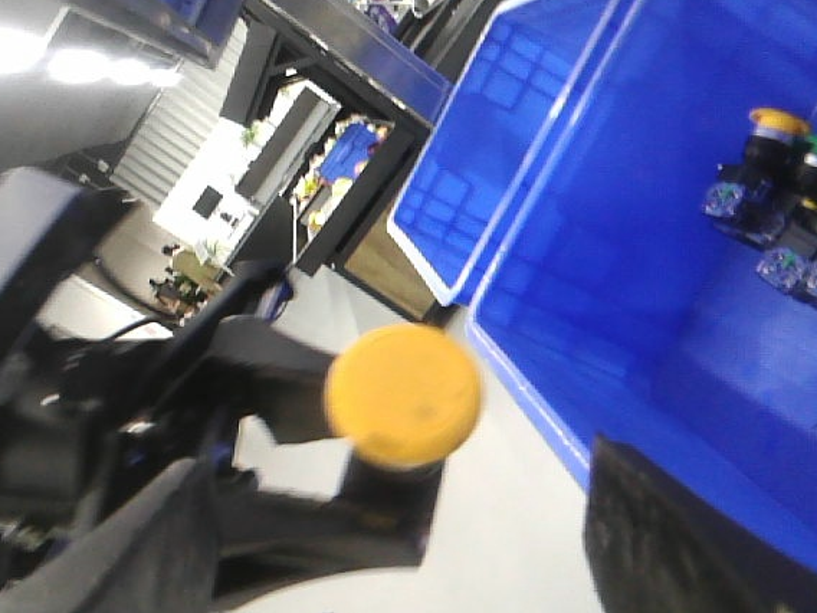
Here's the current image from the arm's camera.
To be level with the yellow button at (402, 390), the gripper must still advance 5.7 centimetres.
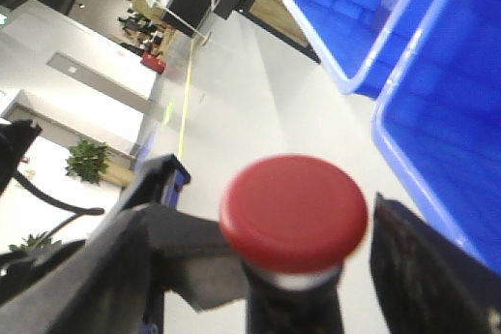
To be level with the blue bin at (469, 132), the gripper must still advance 23.6 centimetres.
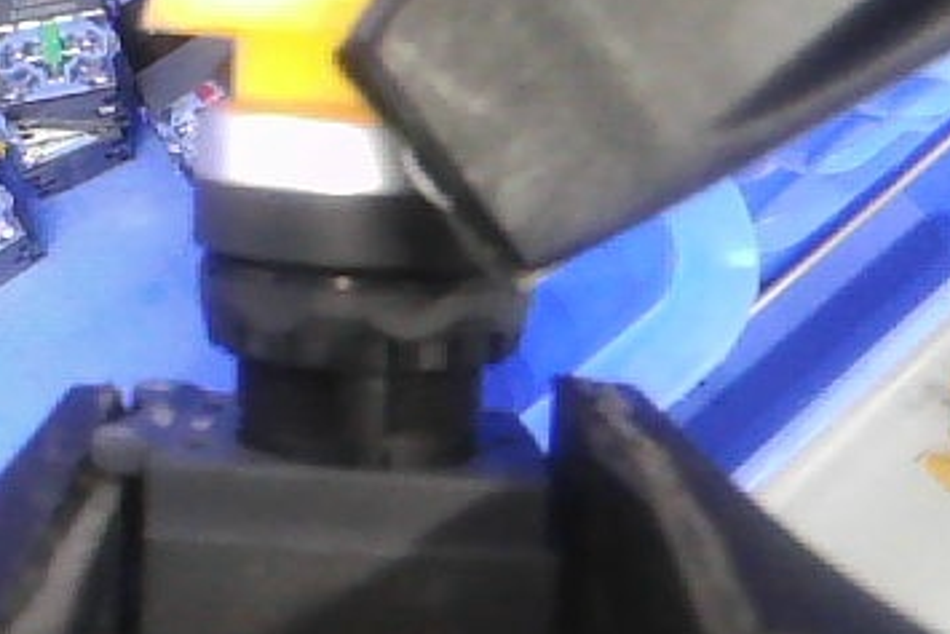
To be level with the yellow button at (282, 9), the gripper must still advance 0.6 centimetres.
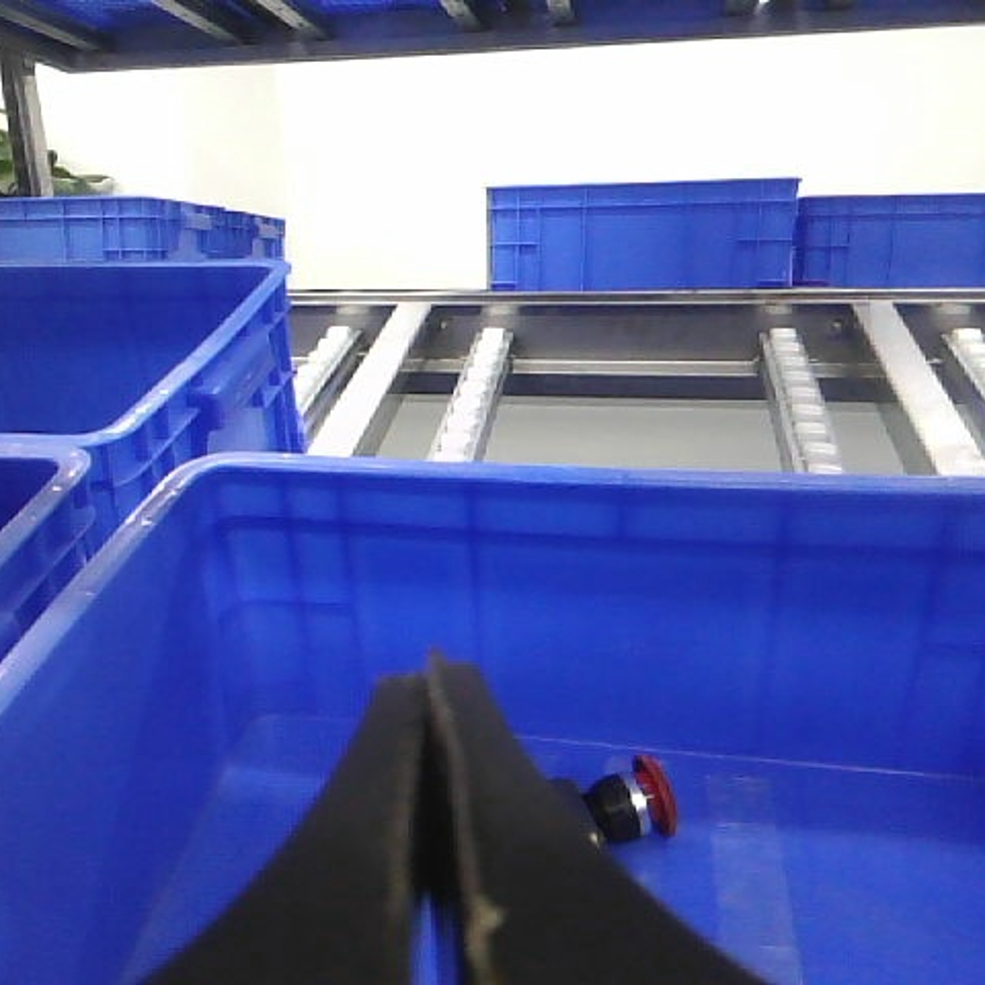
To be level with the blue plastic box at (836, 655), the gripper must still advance 29.2 centimetres.
